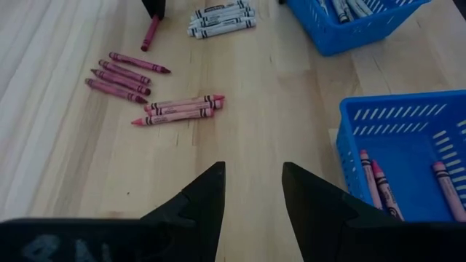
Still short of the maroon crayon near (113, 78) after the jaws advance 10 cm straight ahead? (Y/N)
Y
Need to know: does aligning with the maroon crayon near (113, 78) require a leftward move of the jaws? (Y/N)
Y
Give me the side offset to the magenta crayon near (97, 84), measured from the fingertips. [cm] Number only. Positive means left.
18.0
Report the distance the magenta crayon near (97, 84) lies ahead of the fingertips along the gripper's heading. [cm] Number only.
19.6
